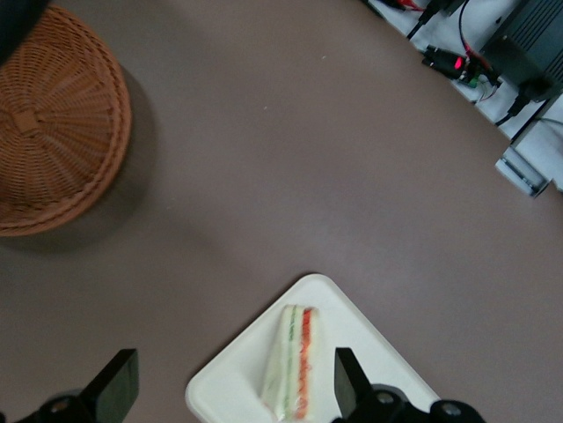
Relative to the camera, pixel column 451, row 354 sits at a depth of 48.9 cm.
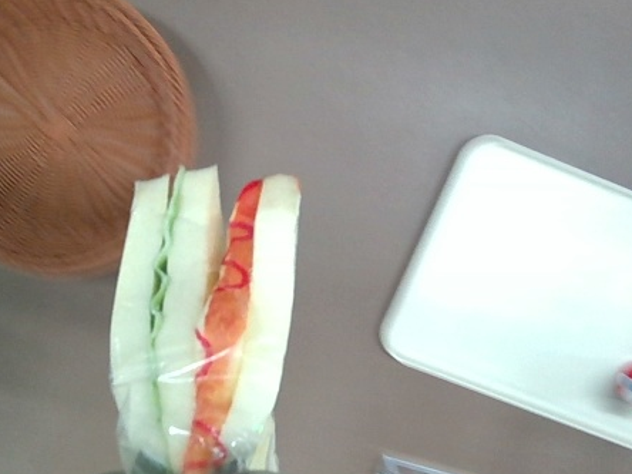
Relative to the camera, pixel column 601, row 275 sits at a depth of 61.7 cm.
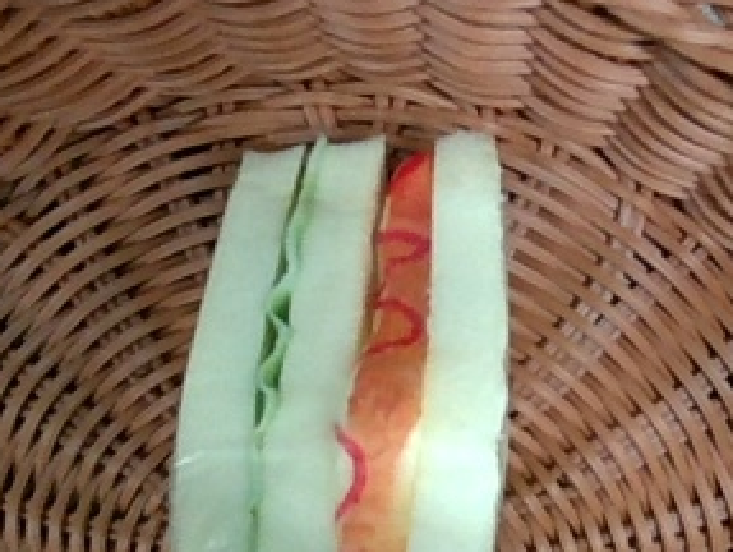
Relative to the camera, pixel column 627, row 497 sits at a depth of 19.7 cm.
